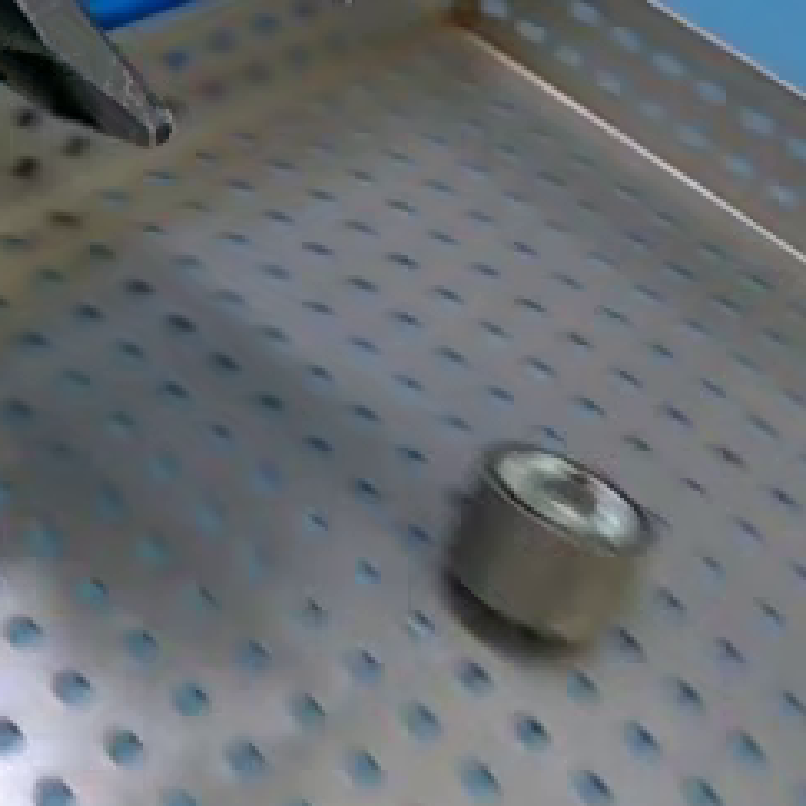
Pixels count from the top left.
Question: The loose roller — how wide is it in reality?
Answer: 0.036 meters.

